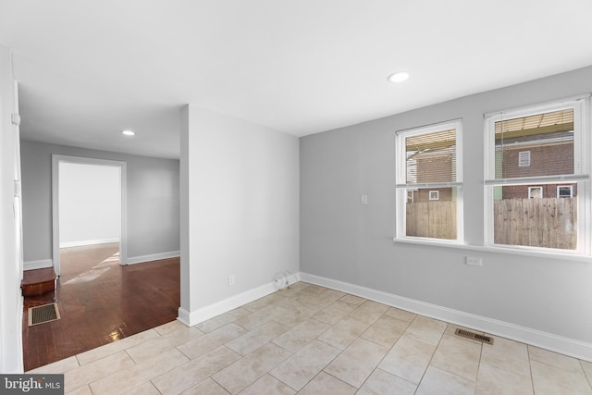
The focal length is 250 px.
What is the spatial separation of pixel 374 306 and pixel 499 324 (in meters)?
1.26

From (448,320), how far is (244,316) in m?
2.33

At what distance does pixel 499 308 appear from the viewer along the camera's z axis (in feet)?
8.19

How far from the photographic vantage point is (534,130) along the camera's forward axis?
2.42m

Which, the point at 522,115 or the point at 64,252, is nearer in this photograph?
the point at 522,115

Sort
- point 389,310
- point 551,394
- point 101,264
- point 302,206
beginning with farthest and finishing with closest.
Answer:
point 101,264, point 302,206, point 389,310, point 551,394

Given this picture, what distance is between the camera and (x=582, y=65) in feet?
6.91

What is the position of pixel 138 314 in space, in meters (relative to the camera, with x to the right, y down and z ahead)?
(-1.95, 1.44, 3.06)

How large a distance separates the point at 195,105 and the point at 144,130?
60.5 inches

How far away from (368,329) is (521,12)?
2.85 metres

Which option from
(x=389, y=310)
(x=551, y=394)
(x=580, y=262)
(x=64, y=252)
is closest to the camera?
(x=551, y=394)

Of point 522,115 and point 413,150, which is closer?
point 522,115

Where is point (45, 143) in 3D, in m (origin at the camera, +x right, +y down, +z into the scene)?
(-4.70, -1.01, 4.66)

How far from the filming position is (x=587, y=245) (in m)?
2.15

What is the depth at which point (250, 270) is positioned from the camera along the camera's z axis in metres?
3.48

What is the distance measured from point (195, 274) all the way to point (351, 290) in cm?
216

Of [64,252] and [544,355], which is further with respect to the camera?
[64,252]

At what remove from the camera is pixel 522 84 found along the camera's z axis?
241 cm

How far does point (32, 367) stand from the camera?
2043 millimetres

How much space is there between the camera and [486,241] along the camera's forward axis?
259 cm

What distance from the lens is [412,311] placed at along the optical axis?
3.04 m

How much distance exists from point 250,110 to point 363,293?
2.90 m

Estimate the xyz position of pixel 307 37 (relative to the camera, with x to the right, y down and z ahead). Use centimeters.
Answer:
(8, -110, 170)
